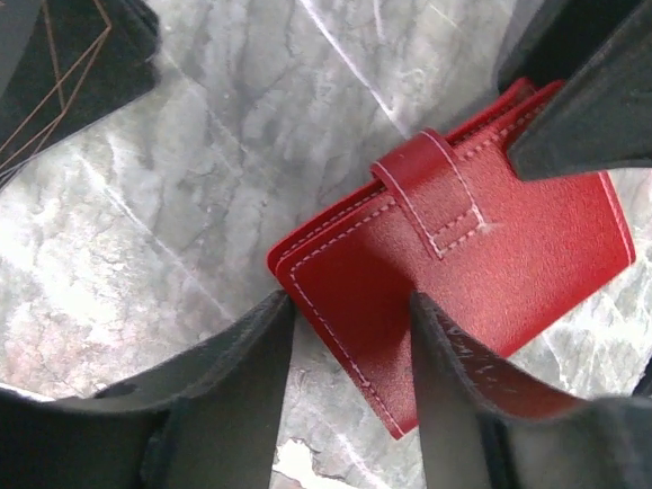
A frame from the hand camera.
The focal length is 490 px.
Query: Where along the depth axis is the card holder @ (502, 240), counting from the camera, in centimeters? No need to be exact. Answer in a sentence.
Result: The card holder @ (502, 240) has a depth from the camera of 14cm.
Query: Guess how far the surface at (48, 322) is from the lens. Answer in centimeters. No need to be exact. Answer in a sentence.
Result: From the look of it, the surface at (48, 322) is 14cm from the camera.
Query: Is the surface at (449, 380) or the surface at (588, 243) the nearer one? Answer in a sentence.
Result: When the surface at (449, 380) and the surface at (588, 243) are compared by distance to the camera, the closer is the surface at (449, 380).
